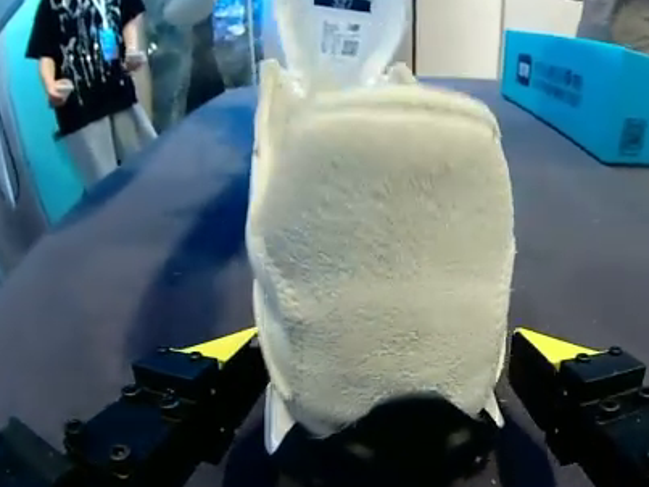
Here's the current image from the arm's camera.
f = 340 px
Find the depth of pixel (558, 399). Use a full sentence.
The depth of pixel (558, 399) is 6.8 cm.
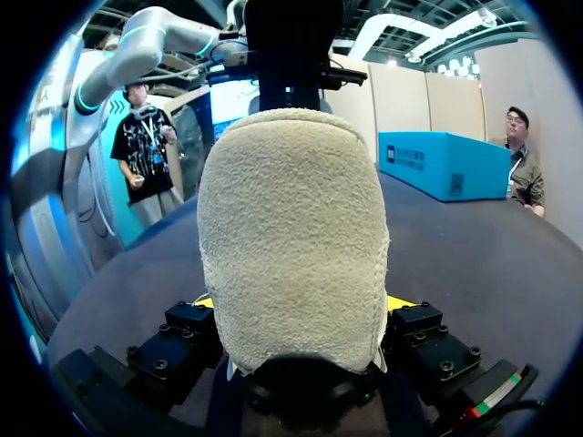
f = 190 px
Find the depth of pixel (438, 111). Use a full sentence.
The depth of pixel (438, 111) is 165.5 cm.
